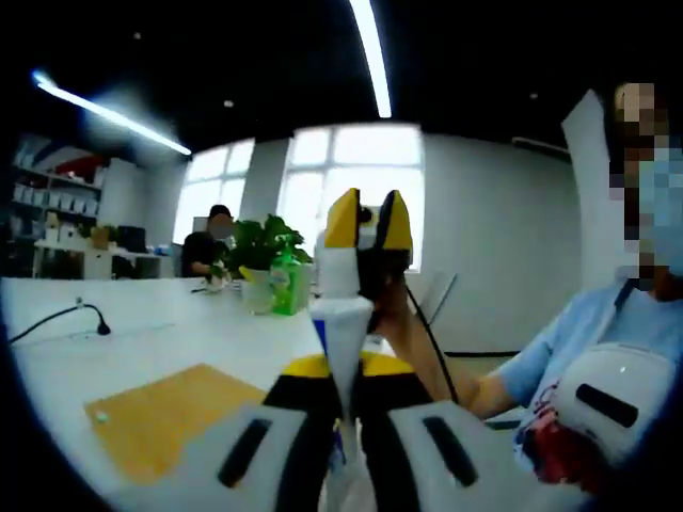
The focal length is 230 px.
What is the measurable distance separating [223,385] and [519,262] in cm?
272.9

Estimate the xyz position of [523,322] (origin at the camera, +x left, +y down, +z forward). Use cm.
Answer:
(-204.2, 79.9, 190.1)

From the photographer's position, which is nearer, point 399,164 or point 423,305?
point 423,305

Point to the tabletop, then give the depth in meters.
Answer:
[181,336], 0.356 meters

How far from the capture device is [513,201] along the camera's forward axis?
201.3 cm

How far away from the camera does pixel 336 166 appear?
2.573m

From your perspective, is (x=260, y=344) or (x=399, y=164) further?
(x=399, y=164)

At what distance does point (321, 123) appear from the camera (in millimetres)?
2629

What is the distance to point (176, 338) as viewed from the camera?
0.338 meters

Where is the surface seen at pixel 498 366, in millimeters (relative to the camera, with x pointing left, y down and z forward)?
(-1610, 1198, 1744)

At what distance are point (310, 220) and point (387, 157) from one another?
3.927 feet

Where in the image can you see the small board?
(171,416)

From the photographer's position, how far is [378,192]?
243.5 cm

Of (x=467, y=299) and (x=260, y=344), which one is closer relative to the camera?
(x=260, y=344)

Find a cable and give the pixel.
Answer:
(104, 329)

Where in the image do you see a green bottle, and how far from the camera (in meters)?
(286, 288), 0.687 meters

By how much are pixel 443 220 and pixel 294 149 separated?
2120 mm

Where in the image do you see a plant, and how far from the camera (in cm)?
(256, 245), 84.8 cm

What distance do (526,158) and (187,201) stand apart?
5332 millimetres

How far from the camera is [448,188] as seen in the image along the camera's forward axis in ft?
7.318

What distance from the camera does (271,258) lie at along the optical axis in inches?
32.93

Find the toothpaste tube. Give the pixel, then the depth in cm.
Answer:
[342,342], 9.0 cm

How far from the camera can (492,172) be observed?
2094 millimetres
